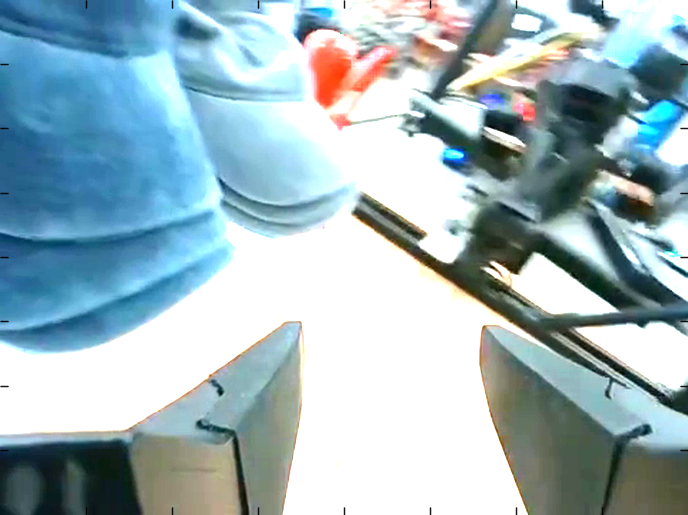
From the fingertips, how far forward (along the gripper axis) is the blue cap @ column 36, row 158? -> Approximately 10.3 cm.
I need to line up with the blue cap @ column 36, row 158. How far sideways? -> Left by 14.7 cm.
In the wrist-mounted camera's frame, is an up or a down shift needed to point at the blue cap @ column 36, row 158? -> Up.
